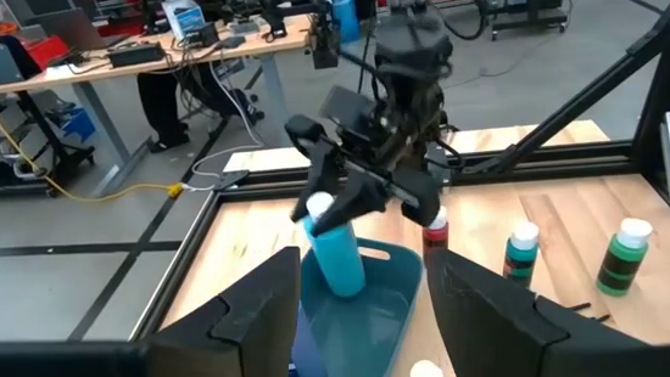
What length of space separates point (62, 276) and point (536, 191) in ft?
7.147

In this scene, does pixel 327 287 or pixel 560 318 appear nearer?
pixel 560 318

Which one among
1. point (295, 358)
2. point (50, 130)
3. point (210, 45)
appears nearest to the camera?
point (295, 358)

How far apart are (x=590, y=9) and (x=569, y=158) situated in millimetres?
4178

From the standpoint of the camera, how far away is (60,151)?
2.649 metres

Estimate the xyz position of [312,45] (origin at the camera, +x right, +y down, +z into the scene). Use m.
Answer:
(-0.114, -0.719, 2.001)

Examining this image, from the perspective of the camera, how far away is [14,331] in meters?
1.700

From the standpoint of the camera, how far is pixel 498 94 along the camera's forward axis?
2.784m

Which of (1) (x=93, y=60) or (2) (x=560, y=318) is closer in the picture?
(2) (x=560, y=318)

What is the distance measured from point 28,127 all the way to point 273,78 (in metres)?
1.630

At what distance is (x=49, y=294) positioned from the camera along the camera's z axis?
6.065 feet

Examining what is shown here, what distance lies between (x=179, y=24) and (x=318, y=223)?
2117 millimetres

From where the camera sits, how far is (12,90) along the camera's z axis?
2058 mm

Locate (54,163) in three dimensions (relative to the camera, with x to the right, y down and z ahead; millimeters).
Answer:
(-1877, -166, 2598)

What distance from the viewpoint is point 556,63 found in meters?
3.027

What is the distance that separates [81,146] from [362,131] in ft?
10.304

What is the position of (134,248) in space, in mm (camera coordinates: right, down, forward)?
(-1039, 313, 2015)

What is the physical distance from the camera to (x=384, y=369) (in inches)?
17.44

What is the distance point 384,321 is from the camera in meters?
0.493

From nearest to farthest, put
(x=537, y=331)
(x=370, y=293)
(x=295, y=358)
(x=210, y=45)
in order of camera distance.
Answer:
(x=537, y=331), (x=295, y=358), (x=370, y=293), (x=210, y=45)

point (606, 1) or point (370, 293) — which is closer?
point (370, 293)

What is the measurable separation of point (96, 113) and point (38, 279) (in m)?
1.113

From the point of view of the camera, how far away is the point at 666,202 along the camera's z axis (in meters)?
0.578
